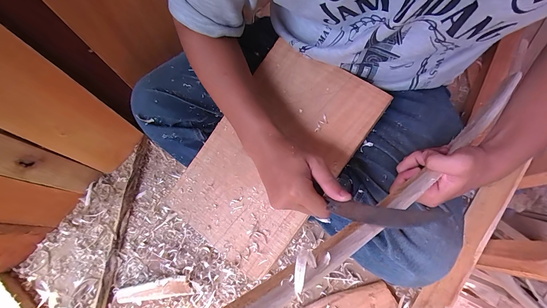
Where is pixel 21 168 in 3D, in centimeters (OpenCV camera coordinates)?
(-40.3, 2.3, 42.5)

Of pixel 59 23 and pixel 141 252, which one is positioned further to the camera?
pixel 141 252

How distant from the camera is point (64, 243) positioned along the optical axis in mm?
551

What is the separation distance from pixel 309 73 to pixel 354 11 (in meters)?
0.13

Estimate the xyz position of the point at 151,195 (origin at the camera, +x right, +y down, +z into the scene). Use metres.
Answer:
(-0.265, 0.090, 0.575)

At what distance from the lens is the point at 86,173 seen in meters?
0.54

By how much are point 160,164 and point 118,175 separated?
0.10m

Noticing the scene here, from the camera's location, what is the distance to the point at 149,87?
432 mm

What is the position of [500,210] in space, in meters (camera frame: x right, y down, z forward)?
(0.426, 0.106, 0.499)

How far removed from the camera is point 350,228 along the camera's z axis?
244mm

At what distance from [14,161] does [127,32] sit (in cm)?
26.7

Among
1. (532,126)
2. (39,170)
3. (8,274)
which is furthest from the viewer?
(8,274)

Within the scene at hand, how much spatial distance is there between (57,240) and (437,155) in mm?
708

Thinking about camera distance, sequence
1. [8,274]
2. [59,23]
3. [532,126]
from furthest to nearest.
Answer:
1. [8,274]
2. [59,23]
3. [532,126]

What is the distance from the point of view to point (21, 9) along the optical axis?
0.29 metres

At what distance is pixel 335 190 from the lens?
27.2cm

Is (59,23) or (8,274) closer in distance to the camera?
(59,23)

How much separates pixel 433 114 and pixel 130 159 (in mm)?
606

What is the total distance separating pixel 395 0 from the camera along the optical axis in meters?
0.26

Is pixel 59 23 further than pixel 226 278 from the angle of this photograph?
No

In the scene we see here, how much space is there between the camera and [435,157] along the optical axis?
295mm

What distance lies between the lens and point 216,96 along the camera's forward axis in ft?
1.16

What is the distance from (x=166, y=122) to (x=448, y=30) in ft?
1.27
